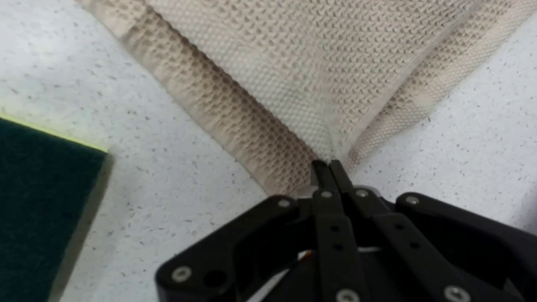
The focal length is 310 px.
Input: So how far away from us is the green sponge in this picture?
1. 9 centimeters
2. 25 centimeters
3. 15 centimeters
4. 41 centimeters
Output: 3. 15 centimeters
